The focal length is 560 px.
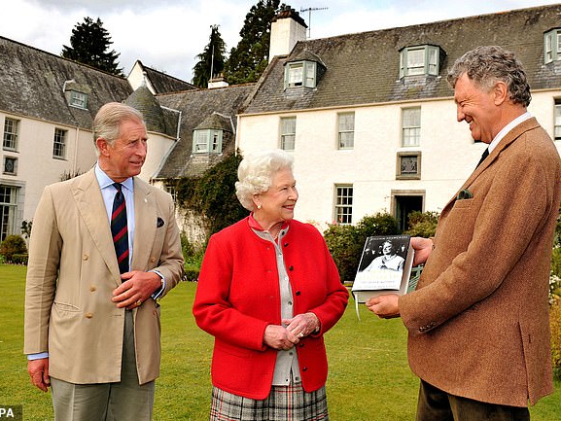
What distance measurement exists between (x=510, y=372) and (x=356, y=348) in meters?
5.78

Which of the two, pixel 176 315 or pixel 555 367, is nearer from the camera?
pixel 555 367

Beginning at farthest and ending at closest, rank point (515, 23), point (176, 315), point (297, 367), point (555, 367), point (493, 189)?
point (515, 23) > point (176, 315) > point (555, 367) > point (297, 367) > point (493, 189)

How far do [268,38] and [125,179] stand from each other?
4033 cm

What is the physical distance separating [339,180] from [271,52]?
321 inches

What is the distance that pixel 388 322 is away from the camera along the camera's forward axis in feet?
32.4

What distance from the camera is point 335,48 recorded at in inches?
932

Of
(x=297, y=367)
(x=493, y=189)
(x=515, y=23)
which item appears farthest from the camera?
(x=515, y=23)

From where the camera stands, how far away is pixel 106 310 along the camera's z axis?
3.00 meters

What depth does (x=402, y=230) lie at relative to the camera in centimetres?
2005

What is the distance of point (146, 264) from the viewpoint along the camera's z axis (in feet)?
10.5

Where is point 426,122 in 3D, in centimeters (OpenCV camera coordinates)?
(519, -311, 1967)

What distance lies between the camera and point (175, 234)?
3.51 meters

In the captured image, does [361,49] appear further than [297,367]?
Yes

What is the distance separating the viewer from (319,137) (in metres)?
21.7

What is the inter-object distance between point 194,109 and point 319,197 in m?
10.1

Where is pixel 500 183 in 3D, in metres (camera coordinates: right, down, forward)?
(0.90, -0.11, 2.27)

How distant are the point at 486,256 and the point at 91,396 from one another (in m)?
2.14

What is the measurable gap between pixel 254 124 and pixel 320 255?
67.0 feet

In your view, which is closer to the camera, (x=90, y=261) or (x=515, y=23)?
(x=90, y=261)

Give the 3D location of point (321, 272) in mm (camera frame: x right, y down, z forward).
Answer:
(232, 353, 3147)

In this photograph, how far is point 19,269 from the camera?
18.9 meters

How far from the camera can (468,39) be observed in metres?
20.9
